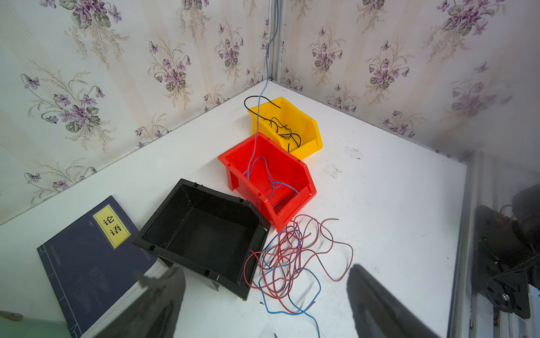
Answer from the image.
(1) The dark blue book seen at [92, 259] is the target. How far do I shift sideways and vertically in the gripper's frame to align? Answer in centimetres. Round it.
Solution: 29 centimetres left; 19 centimetres down
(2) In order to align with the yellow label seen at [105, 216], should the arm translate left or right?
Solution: Left
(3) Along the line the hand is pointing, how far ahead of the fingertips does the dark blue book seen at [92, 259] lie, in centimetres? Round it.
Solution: 16 centimetres
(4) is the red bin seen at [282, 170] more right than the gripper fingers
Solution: Yes
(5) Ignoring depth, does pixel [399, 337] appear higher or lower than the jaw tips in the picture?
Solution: Lower
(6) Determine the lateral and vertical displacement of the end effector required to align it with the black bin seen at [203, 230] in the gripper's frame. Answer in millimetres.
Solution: 122 millimetres left; 181 millimetres down
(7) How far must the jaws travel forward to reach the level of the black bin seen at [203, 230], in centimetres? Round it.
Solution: 21 centimetres
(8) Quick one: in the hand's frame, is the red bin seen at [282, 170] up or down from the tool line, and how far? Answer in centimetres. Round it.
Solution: 12 centimetres down
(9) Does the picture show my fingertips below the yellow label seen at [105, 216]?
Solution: Yes
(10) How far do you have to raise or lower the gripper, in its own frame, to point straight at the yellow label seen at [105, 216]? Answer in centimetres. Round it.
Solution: 16 centimetres down
